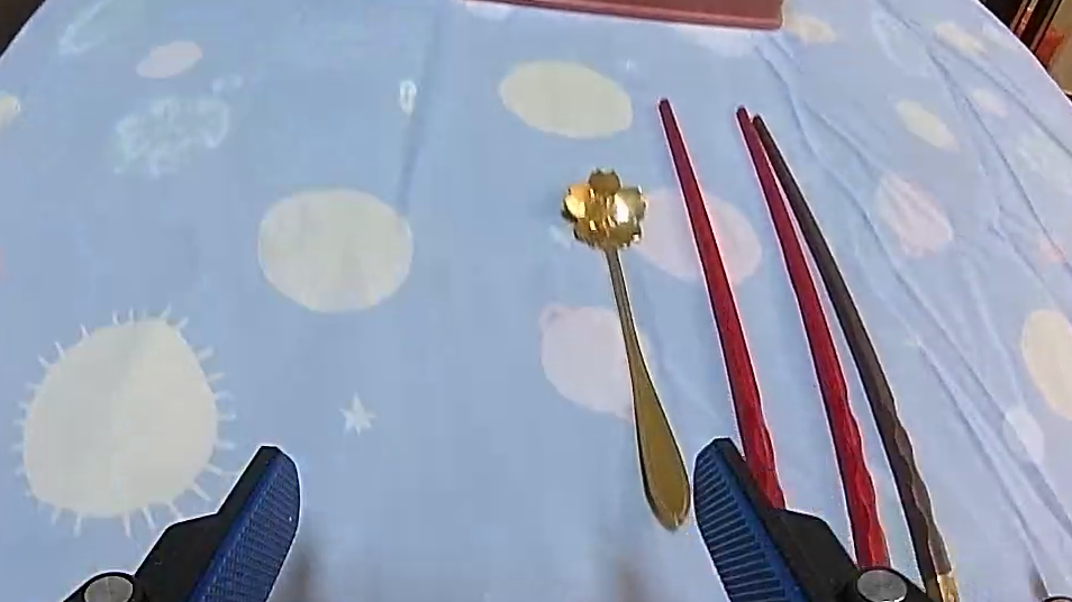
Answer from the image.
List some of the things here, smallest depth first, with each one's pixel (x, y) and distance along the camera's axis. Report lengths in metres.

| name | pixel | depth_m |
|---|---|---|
| red chopstick | [870, 547] | 0.159 |
| red chopstick | [756, 445] | 0.179 |
| gold flower spoon | [605, 215] | 0.224 |

